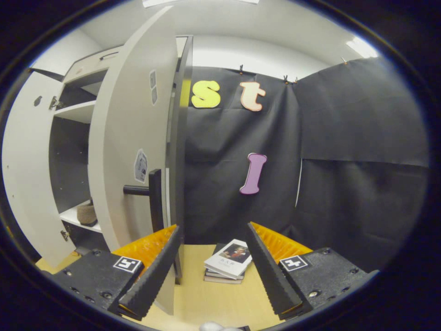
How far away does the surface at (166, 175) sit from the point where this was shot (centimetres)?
32 centimetres

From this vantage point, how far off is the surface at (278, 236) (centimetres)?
11 centimetres

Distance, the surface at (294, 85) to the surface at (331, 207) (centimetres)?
104 centimetres

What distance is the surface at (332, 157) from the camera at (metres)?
0.66 metres

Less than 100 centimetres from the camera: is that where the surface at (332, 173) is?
yes

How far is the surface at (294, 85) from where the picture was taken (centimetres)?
91 centimetres

